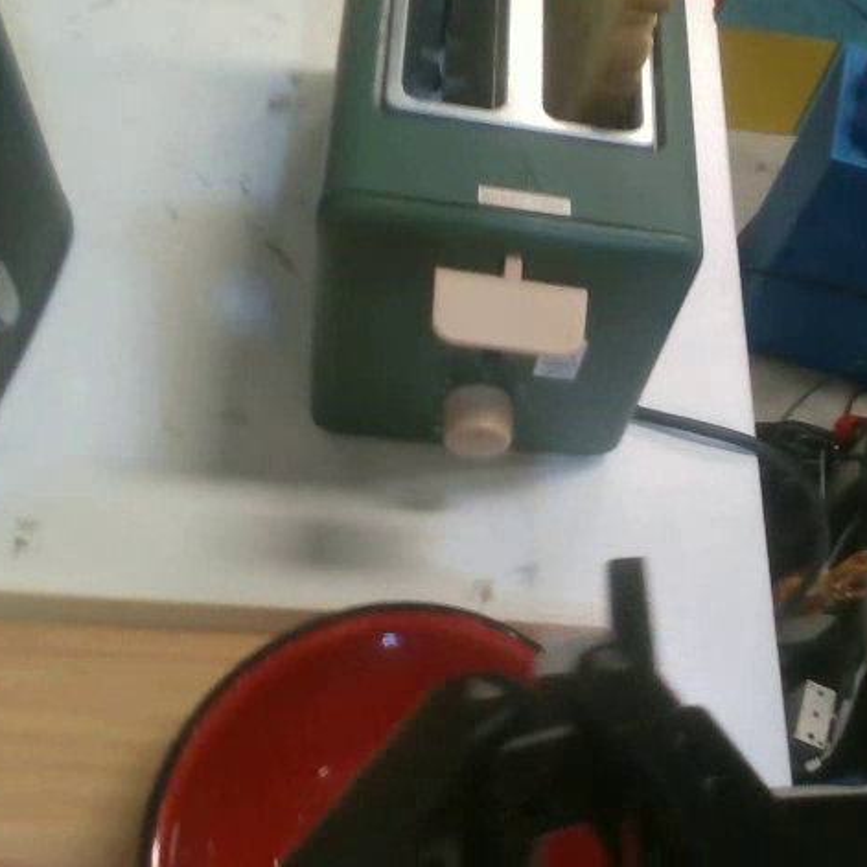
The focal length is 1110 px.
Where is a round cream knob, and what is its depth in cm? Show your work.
Location: (477, 422)
Endpoints: (478, 383), (478, 457)
Size in the image = 457 − 383 = 74 px
Physical size ≈ 3.1 cm
Distance = focal length × physical size ÷ size in the image = 1110 × 3.1 ÷ 74 = 46.5 cm
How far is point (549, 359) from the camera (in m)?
0.420
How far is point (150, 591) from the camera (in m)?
0.431
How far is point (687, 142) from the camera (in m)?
0.387
